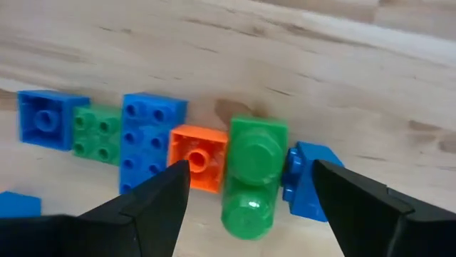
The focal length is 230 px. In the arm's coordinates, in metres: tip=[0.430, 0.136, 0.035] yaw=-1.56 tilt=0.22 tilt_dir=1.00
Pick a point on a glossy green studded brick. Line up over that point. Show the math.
Glossy green studded brick: pixel (254, 175)
Spot straight below the gripper: (255, 163)
Offset right in the image ≈ -0.001 m
Offset up in the image ≈ -0.006 m
Image right, in the arm's axes = (cos(yaw), sin(yaw)) = (cos(-1.56), sin(-1.56)) = (0.011, -1.000)
Image up, in the arm's axes = (-sin(yaw), cos(yaw)) = (1.000, 0.011)
Move = offset right · image right + offset up · image up = -0.001 · (0.011, -1.000) + (-0.006) · (1.000, 0.011) = (-0.006, 0.001) m
Target = tip + move = (0.430, 0.136) + (-0.006, 0.001) = (0.424, 0.137) m
Distance to move = √((-0.006)² + 0.001²) = 0.006 m
Lined up already (within 0.02 m)? 0.006 < 0.02, so yes
